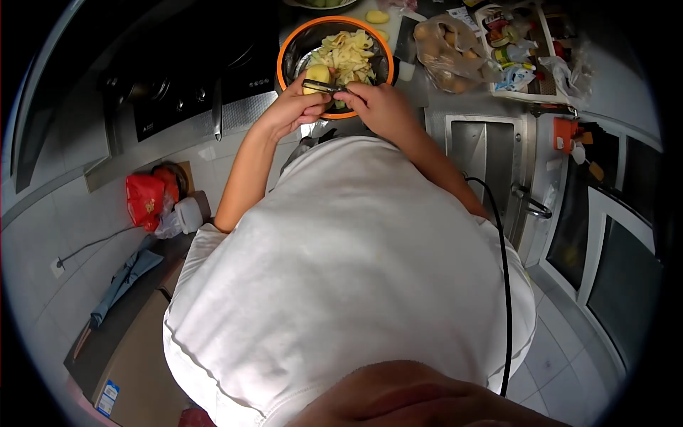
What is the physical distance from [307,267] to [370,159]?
0.225 meters

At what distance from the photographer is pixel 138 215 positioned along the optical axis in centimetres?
102.4

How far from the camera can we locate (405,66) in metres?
0.582

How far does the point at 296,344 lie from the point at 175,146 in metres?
1.682

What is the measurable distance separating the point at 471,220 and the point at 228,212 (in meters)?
0.388

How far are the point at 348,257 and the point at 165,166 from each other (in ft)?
5.509

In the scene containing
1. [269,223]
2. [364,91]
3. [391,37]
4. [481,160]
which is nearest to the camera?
[269,223]

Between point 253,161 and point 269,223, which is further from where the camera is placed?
point 253,161

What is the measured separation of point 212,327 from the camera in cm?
17.4

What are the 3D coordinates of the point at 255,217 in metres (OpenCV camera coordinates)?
(-0.097, 0.010, 0.261)

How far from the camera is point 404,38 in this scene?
0.591 m

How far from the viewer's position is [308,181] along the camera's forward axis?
1.041 ft

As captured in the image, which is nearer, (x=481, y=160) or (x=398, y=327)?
(x=398, y=327)

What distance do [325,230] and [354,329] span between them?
0.114 metres

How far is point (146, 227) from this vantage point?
112.6 cm

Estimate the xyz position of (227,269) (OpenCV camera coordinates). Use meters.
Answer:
(-0.119, 0.067, 0.219)

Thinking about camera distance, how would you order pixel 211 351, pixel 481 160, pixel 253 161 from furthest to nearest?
pixel 481 160 → pixel 253 161 → pixel 211 351

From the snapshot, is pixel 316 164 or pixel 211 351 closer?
pixel 211 351

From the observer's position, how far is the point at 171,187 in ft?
4.011

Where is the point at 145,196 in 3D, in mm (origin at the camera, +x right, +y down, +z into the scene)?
(-1225, -82, 1037)

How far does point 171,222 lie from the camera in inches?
51.33

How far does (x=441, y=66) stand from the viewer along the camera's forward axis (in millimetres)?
507

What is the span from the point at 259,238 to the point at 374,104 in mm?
265
